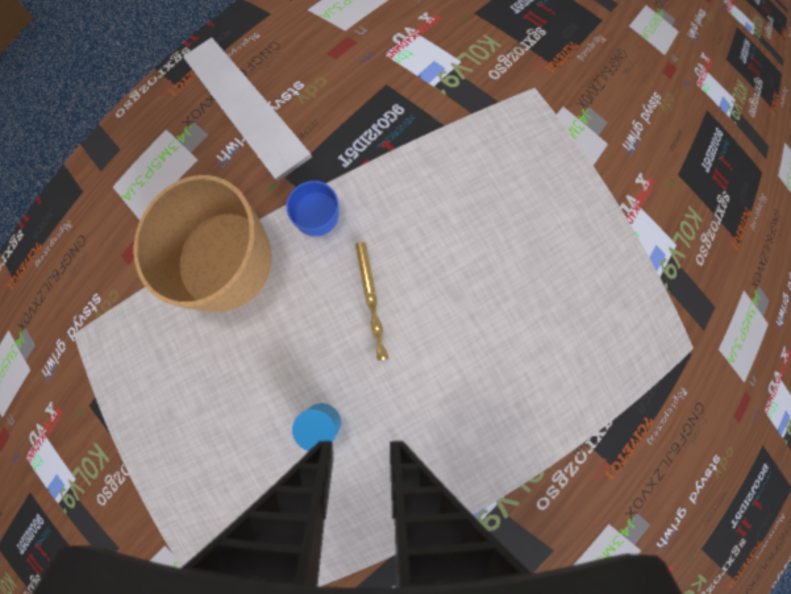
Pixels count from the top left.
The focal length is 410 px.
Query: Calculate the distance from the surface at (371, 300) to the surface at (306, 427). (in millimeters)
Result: 94
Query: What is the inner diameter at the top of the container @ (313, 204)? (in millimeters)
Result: 34
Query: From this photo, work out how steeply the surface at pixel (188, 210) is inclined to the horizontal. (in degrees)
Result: 85
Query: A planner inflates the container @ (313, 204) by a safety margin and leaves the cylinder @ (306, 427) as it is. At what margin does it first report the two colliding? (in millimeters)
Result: 115
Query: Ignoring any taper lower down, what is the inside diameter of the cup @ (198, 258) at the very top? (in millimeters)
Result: 78
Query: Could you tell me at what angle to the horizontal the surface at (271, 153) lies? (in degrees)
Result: 0
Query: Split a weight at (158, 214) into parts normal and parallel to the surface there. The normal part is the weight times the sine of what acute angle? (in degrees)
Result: 2
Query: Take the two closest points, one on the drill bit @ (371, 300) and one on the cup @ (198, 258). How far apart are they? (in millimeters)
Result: 59
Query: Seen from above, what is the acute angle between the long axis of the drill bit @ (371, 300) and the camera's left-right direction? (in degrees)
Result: 78
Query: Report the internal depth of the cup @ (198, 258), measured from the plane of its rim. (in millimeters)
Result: 55
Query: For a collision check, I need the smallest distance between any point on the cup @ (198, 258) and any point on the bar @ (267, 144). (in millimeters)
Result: 33
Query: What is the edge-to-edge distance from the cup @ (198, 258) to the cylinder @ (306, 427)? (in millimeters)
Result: 81
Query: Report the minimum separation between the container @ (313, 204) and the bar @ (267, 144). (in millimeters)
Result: 25
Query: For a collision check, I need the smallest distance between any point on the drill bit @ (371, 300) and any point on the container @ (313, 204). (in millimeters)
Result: 20
